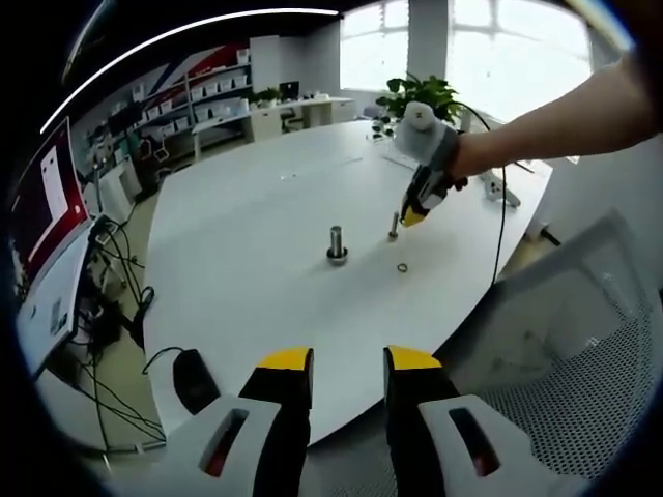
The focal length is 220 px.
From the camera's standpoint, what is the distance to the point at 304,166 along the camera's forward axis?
70.2cm

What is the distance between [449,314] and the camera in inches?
11.93

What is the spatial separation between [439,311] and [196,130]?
336.3cm

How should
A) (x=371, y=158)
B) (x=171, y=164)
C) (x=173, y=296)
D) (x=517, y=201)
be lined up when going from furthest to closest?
(x=171, y=164) > (x=371, y=158) > (x=517, y=201) > (x=173, y=296)

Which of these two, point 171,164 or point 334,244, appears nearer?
point 334,244

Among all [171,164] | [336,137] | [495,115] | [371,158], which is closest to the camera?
[371,158]

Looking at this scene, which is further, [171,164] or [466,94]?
[171,164]

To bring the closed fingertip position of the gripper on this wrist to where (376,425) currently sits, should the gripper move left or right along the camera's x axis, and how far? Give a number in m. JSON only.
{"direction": "right", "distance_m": 0.042}

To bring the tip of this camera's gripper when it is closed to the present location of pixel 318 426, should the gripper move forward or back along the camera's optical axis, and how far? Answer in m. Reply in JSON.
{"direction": "forward", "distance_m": 0.073}

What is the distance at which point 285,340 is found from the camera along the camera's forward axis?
28.0 centimetres

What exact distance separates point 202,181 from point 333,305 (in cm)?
72.3

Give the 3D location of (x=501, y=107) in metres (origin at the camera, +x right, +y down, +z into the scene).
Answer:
(1.787, -1.635, 1.566)

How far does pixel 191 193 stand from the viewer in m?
0.623

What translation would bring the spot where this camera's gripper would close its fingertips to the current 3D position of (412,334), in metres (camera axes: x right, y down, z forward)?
(0.100, 0.066, 0.159)

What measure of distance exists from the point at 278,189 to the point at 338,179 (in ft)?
0.576

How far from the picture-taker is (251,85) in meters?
3.836

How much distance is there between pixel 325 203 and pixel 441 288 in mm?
330

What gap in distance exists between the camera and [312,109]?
3.141 meters

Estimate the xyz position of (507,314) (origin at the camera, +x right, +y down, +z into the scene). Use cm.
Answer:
(28.3, 10.8, 29.1)

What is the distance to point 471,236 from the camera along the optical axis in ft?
1.418

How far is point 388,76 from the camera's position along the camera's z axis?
2.718 meters

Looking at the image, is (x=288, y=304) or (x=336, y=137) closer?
(x=288, y=304)

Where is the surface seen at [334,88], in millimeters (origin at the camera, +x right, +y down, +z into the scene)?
(-202, -3517, 3760)

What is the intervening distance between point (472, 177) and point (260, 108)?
3462mm

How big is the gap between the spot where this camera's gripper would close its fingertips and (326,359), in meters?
0.165

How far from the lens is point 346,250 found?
0.381 metres

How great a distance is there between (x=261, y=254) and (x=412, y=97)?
971mm
